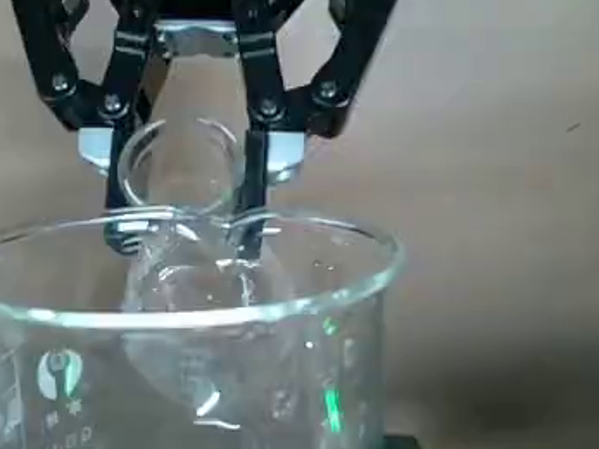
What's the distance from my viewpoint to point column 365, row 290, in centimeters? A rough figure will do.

19 cm from the camera.

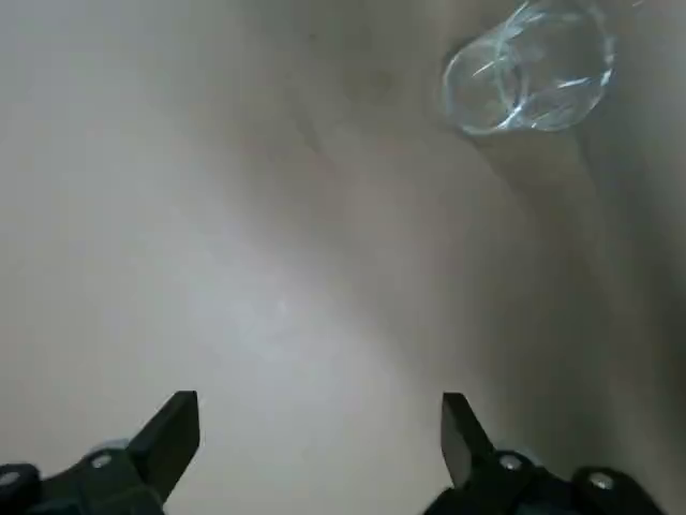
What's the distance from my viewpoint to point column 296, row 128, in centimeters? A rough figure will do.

39 cm from the camera.

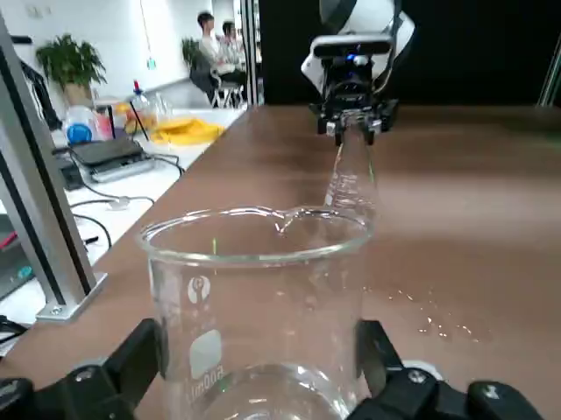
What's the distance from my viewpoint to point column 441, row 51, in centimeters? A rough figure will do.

126 cm from the camera.

